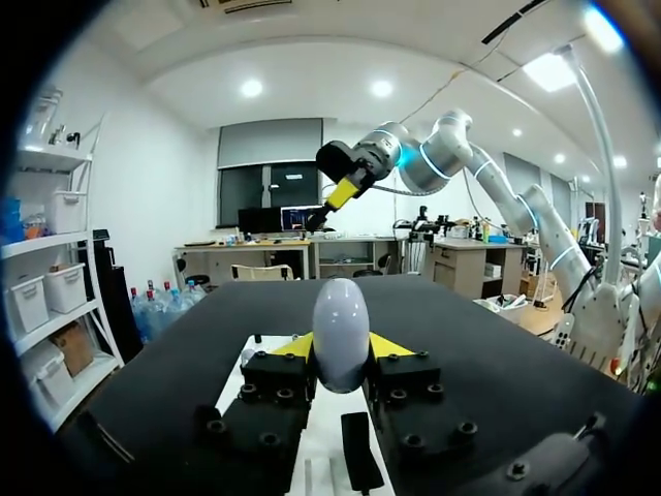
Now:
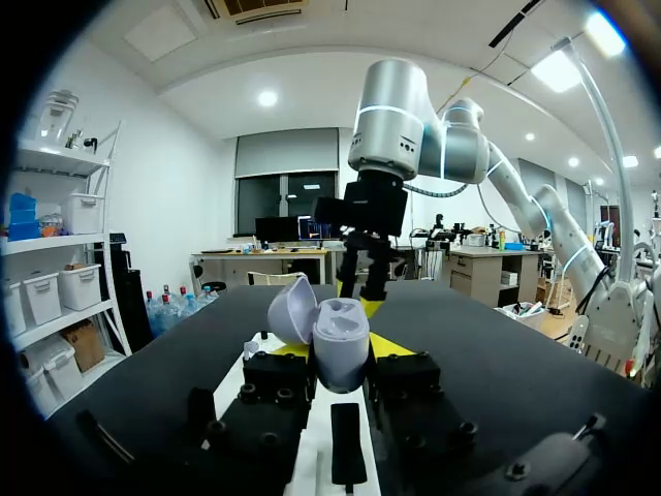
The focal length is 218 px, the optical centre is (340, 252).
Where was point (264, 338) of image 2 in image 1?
[260, 341]
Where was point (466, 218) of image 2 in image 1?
[450, 210]
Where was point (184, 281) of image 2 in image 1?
[167, 275]
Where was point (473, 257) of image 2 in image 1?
[457, 250]
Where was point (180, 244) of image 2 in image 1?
[163, 238]
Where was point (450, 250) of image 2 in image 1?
[434, 242]
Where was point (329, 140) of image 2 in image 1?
[313, 130]
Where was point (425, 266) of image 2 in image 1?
[408, 257]
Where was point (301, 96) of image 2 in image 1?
[286, 86]
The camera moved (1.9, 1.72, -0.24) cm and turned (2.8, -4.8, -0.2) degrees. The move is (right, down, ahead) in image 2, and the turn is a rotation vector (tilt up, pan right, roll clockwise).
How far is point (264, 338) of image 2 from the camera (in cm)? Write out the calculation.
In image 1: (260, 341)
Lens distortion: too large to triangulate
Estimated depth ≈ 30.6 cm
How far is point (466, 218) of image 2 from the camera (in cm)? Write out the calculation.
In image 1: (450, 210)
Lens distortion: too large to triangulate
Estimated depth ≈ 274.0 cm
